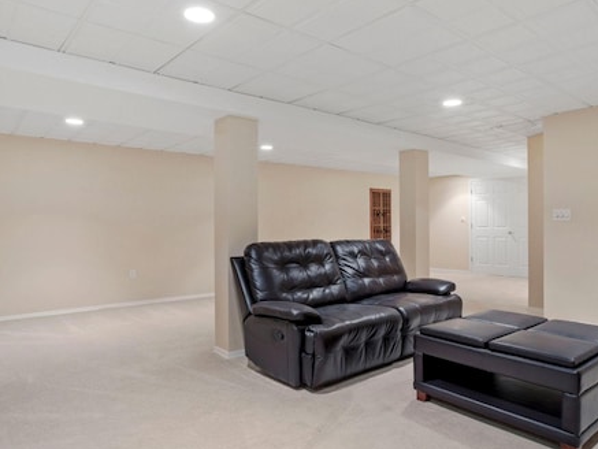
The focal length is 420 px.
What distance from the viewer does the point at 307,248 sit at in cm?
387

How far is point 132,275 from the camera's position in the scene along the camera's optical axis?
6.38 meters

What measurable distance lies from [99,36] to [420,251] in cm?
438

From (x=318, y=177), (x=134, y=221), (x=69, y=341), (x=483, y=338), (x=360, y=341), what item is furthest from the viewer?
(x=318, y=177)

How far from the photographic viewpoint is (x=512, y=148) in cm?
654

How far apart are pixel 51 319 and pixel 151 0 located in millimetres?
4546

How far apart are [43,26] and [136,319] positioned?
368 centimetres

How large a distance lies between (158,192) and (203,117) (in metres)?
3.00

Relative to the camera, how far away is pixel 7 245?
548cm

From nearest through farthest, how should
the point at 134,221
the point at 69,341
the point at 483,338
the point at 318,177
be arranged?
1. the point at 483,338
2. the point at 69,341
3. the point at 134,221
4. the point at 318,177

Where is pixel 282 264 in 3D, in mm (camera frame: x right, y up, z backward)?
(-137, -350, -3630)

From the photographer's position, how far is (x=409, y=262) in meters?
5.56

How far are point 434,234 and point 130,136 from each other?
728 centimetres

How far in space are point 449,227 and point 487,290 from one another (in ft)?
9.97

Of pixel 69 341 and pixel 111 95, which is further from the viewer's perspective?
pixel 69 341

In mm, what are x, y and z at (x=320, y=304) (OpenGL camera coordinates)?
(194, -697, -3631)

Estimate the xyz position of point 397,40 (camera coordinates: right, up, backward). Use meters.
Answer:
(0.65, 1.21, -2.78)

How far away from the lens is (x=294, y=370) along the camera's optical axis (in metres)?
2.92

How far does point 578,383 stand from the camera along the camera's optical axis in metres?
1.96

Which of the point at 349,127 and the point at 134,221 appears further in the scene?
the point at 134,221

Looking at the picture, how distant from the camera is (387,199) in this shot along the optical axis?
999cm

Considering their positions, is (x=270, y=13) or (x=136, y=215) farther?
(x=136, y=215)

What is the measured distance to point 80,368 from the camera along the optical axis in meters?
3.52
